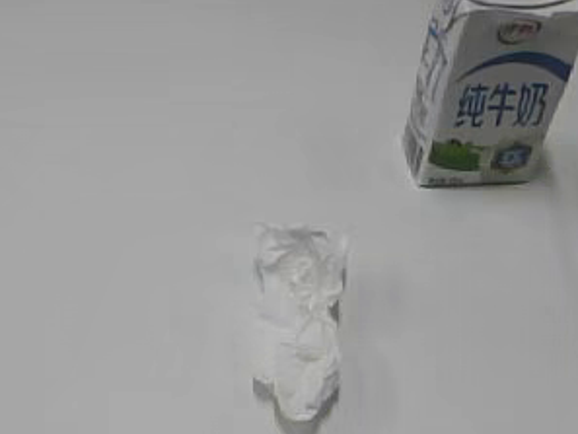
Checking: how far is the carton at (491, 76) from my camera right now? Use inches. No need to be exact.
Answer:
18 in
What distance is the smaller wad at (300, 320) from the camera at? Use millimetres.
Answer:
410 mm
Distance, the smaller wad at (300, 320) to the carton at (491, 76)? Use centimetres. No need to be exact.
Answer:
15 cm
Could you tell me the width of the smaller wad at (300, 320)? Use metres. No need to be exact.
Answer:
0.04 m
